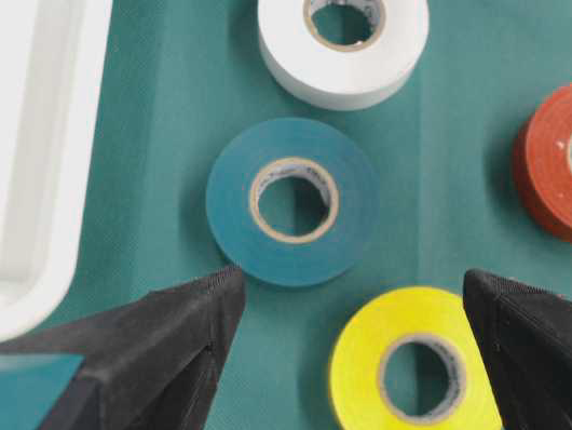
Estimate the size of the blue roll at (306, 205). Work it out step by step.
Physical span: about 7.0 cm
Edges: (210, 179), (373, 224)
Apparent span = sqrt((373 - 210)^2 + (224 - 179)^2) = 169 px
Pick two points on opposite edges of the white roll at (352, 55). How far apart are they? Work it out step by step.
Physical span: about 6.9 cm
Edges: (262, 55), (420, 55)
Apparent span = 420 - 262 = 158 px
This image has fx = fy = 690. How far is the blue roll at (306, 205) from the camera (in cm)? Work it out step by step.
Depth = focal length * physical span / apparent span = 690 * 7.0 / 169 = 28.6 cm
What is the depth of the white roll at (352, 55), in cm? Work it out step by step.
Depth = focal length * physical span / apparent span = 690 * 6.9 / 158 = 30.1 cm
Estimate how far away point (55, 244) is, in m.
0.246
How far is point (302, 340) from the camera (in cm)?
29.0
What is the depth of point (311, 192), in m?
0.303
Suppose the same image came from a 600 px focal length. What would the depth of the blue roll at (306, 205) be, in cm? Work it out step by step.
Depth = focal length * physical span / apparent span = 600 * 7.0 / 169 = 24.9 cm
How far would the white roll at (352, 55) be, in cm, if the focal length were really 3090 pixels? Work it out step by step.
Depth = focal length * physical span / apparent span = 3090 * 6.9 / 158 = 134.9 cm
